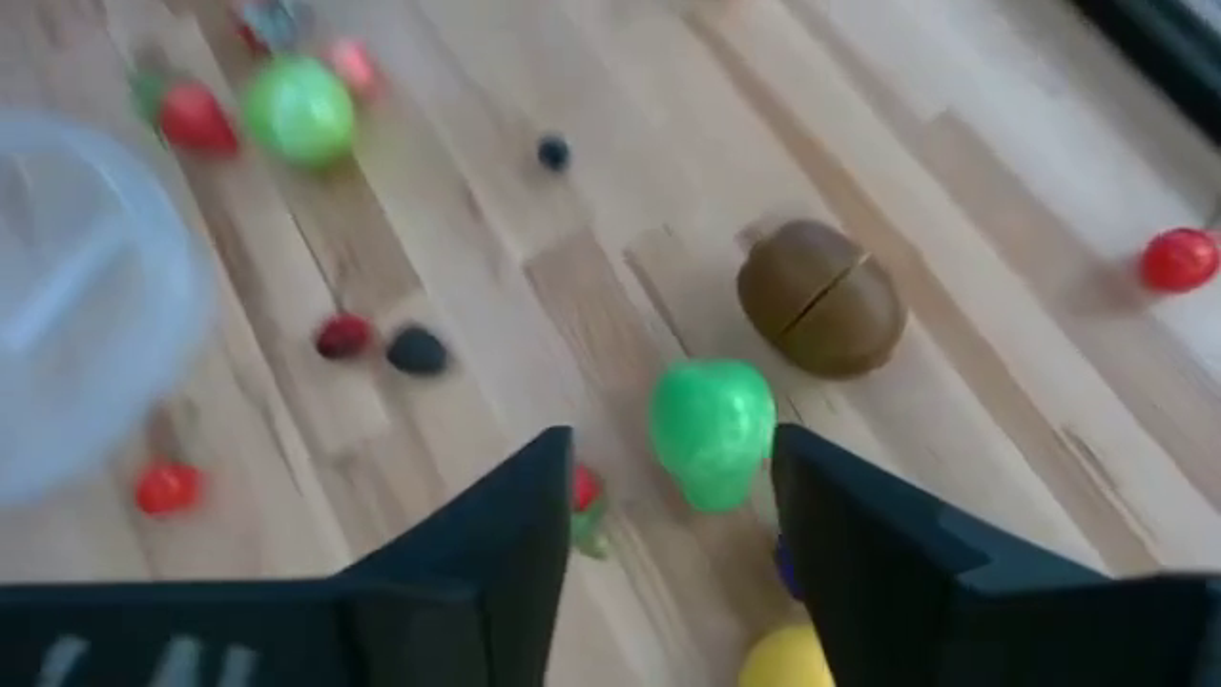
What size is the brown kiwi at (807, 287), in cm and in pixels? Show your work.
Real size ≈ 6.6 cm
Endpoints: (756, 242), (887, 359)
Size in pixels = √((887 - 756)² + (359 - 242)²) = 176 px
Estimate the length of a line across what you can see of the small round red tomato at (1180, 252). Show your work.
Real size ≈ 2.4 cm
Endpoints: (1180, 229), (1180, 292)
Size in pixels = 292 - 229 = 63 px
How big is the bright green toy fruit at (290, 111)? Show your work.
Real size ≈ 5.0 cm
Endpoints: (243, 111), (353, 111)
Size in pixels = 353 - 243 = 110 px
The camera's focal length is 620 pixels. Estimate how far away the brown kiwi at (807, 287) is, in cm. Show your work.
Depth = focal length × real size / size in pixels = 620 × 6.6 / 176 = 23.2 cm
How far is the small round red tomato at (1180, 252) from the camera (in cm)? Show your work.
Depth = focal length × real size / size in pixels = 620 × 2.4 / 63 = 23.6 cm
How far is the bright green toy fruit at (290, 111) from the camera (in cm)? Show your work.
Depth = focal length × real size / size in pixels = 620 × 5.0 / 110 = 28.2 cm
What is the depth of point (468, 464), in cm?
27.9
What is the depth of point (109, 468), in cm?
30.5
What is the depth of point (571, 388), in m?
0.28
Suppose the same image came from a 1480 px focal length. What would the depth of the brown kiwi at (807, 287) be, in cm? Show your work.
Depth = focal length × real size / size in pixels = 1480 × 6.6 / 176 = 55.5 cm
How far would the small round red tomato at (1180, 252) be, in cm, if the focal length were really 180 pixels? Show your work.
Depth = focal length × real size / size in pixels = 180 × 2.4 / 63 = 6.9 cm
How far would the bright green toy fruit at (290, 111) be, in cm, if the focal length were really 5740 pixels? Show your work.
Depth = focal length × real size / size in pixels = 5740 × 5.0 / 110 = 260.9 cm
